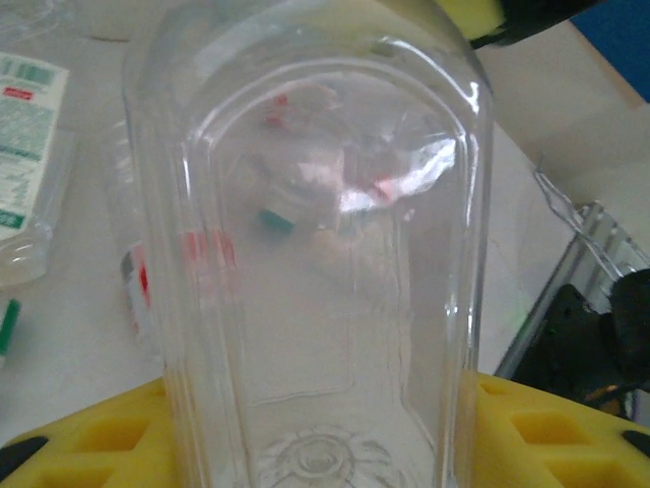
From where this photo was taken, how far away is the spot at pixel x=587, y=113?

55.4 cm from the camera.

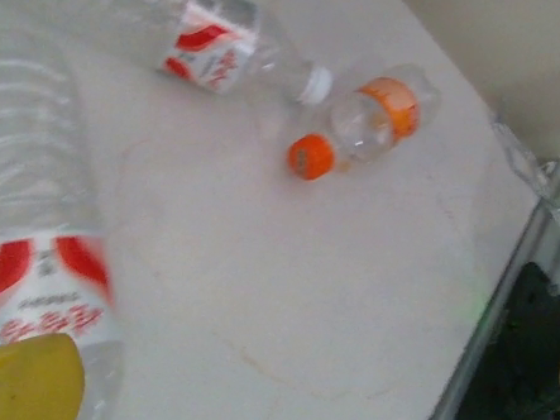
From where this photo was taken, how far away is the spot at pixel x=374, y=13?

51.9 cm from the camera.

